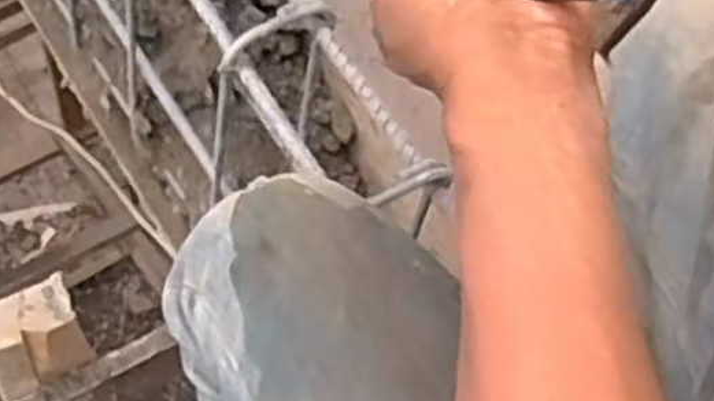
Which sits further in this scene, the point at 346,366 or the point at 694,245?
the point at 694,245

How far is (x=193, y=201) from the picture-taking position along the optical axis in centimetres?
93.3

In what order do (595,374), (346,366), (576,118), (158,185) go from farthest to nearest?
1. (158,185)
2. (346,366)
3. (576,118)
4. (595,374)

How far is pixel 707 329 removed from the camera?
54.3 cm

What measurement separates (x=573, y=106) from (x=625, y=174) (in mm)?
222

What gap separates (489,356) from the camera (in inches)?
14.25

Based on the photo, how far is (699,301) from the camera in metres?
0.55

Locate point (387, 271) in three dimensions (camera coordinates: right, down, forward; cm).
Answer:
(1.5, 3.8, 52.1)

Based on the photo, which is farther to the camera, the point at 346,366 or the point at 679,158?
the point at 679,158

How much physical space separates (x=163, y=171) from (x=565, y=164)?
0.63 metres

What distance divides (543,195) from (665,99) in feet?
0.80

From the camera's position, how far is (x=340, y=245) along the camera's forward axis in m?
0.53

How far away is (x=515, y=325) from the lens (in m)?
0.36

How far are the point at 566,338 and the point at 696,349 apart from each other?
8.34 inches

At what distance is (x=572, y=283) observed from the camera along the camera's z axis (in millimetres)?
369

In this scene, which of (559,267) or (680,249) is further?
(680,249)

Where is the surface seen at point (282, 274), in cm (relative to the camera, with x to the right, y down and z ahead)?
(-4.0, 3.9, 51.3)

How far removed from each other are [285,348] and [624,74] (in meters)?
0.28

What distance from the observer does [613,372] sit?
0.36 meters

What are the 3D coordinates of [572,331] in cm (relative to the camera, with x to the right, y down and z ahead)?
(7.5, 4.7, 36.3)

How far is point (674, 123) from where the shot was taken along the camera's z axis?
0.58 meters

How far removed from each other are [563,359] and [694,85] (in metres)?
0.27

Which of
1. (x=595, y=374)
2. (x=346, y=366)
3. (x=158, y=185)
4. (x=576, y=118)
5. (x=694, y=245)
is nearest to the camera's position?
(x=595, y=374)
